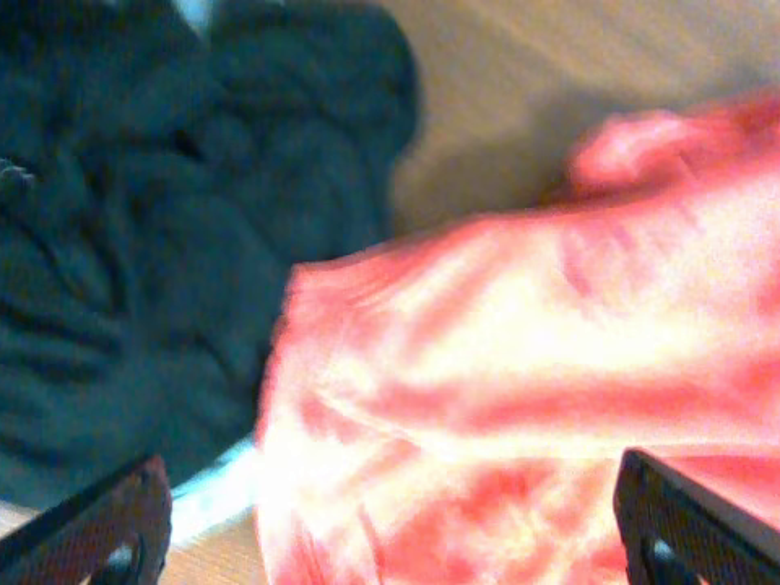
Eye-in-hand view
### Forward gap along the gripper's axis between gripper tips and the black garment at 78,301? Round it. Tell me briefly.
11cm more.

### need to line the fingers up with the black garment at 78,301, which way, left or right? Tell me briefly.
The black garment at 78,301? left.

